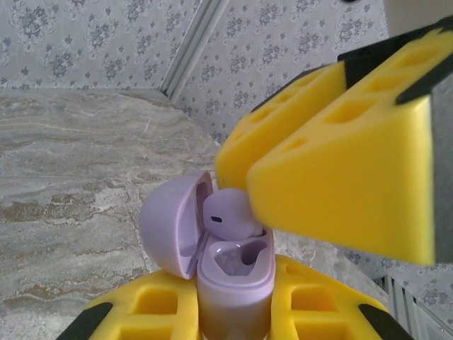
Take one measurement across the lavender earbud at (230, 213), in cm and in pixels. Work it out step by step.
True size: about 1.5 cm
Opposite edges: (225, 189), (237, 240)
Apparent size = sqrt((237 - 225)^2 + (240 - 189)^2) = 52 px
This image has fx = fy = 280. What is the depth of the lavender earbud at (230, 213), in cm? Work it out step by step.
Distance = focal length * true size / apparent size = 280 * 1.5 / 52 = 8.1 cm
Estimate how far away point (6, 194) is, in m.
0.297
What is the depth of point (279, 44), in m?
0.635
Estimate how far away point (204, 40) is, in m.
0.708
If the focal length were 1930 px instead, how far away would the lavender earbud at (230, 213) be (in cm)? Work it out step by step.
Distance = focal length * true size / apparent size = 1930 * 1.5 / 52 = 55.7 cm
